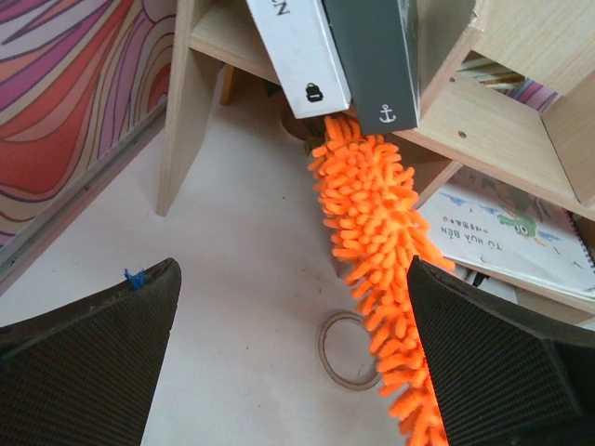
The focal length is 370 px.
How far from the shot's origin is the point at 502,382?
81 millimetres

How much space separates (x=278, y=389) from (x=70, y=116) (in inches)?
15.46

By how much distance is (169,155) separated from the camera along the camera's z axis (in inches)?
14.91

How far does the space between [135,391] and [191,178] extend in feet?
1.412

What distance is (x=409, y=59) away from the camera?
236 mm

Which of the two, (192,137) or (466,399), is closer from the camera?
(466,399)

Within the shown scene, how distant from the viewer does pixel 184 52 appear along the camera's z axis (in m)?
0.284

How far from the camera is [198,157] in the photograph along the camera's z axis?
21.16 inches

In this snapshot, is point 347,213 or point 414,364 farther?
point 347,213

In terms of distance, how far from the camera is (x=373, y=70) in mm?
239

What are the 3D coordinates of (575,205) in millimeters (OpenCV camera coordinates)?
(265, -16, 345)

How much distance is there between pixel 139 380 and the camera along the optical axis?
0.362 feet

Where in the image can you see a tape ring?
(344, 348)

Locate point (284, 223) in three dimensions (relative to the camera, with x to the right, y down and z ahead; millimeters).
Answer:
(-19, 1, 525)

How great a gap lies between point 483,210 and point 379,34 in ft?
1.092

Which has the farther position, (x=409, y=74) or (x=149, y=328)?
(x=409, y=74)

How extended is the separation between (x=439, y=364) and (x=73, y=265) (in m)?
0.397

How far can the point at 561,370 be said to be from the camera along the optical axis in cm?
6.3
